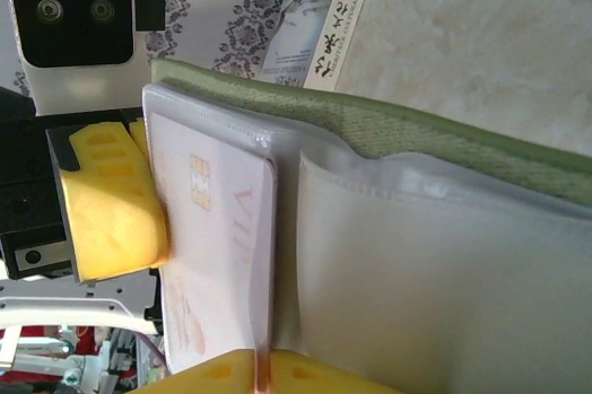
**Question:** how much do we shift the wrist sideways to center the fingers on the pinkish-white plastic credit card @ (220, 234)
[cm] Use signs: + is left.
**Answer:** +0.9

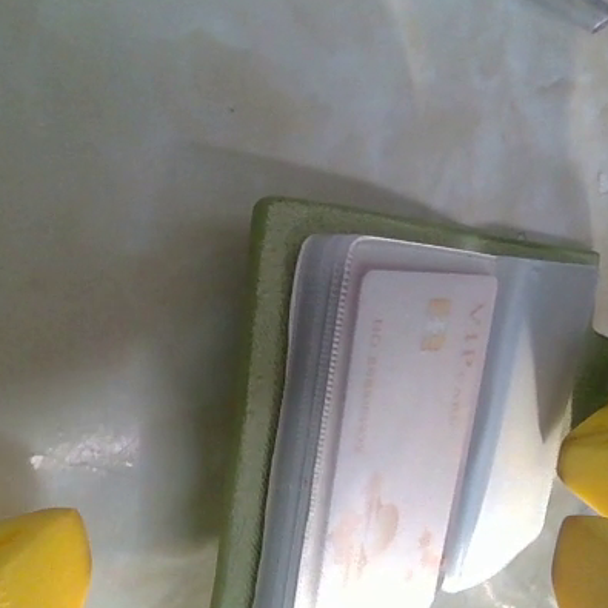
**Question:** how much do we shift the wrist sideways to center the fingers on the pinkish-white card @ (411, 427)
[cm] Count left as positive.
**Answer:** -2.0

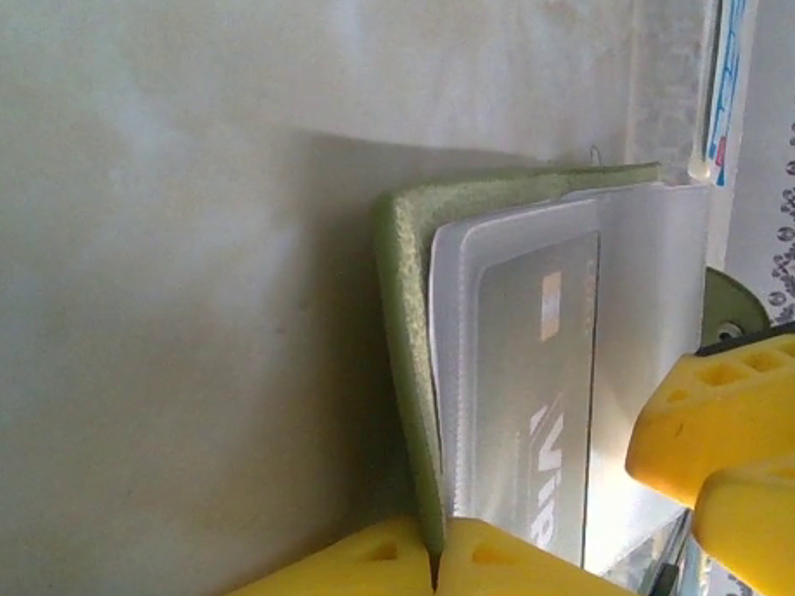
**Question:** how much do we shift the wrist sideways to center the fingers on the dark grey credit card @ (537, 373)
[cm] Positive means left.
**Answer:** -1.7

